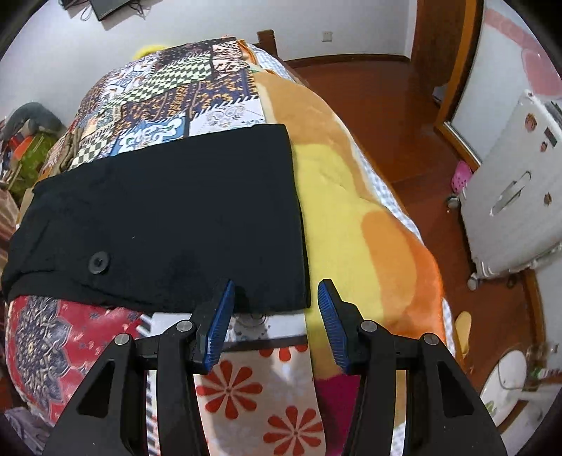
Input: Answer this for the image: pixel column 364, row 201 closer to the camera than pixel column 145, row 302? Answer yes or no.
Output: no
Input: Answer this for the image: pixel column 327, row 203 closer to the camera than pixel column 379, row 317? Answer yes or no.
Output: no
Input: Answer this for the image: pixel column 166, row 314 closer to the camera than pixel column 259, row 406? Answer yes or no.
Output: no
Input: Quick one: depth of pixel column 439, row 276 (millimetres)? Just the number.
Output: 156
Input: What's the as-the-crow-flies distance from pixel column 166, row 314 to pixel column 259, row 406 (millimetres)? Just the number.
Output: 83
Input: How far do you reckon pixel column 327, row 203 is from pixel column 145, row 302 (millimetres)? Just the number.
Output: 158
